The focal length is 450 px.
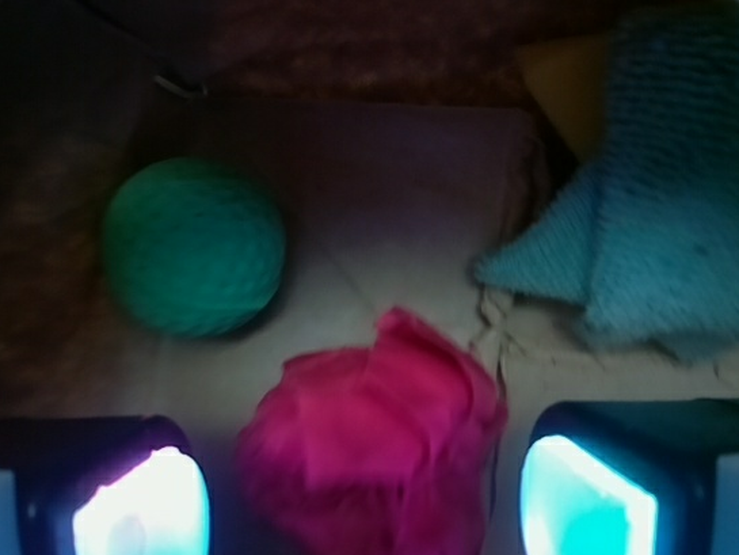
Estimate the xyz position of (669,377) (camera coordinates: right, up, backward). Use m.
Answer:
(0.083, -0.028, -0.122)

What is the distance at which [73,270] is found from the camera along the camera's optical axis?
0.330 feet

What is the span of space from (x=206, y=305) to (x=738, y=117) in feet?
0.358

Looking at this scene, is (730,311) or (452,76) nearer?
(730,311)

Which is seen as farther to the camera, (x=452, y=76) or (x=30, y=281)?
(x=452, y=76)

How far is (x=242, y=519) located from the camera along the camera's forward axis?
0.366 ft

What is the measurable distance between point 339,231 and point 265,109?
0.042 metres

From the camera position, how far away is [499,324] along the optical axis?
0.391ft

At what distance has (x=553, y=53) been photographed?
0.315 feet

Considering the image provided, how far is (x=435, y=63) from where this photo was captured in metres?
0.122

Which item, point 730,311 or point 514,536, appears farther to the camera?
point 514,536

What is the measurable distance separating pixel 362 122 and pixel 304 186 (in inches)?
0.96

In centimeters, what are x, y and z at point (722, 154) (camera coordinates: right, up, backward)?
(6.3, 2.2, -7.8)

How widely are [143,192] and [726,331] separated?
0.130 metres

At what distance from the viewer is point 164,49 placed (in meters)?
0.102

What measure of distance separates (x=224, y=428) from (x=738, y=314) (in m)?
0.123

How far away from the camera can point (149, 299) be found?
96 millimetres

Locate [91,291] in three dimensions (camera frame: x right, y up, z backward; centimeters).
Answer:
(-7.0, -0.3, -10.7)

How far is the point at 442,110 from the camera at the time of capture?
0.408 feet

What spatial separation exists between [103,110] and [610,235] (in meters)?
0.111

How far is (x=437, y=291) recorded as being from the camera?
0.122 m
